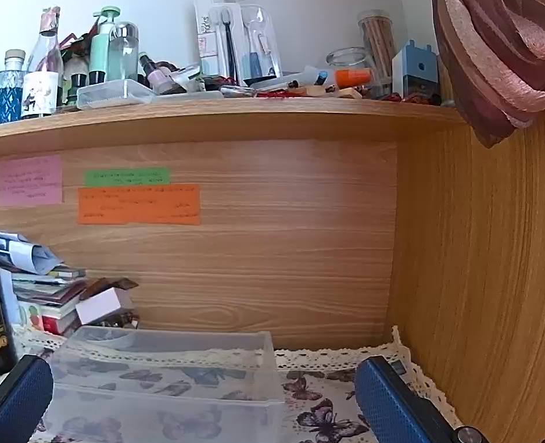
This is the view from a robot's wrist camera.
pixel (335, 31) z distance from camera	54.2 cm
camera-nearest of pixel (317, 163) and pixel (455, 140)	pixel (455, 140)
pixel (143, 64) observed depth	43.7 cm
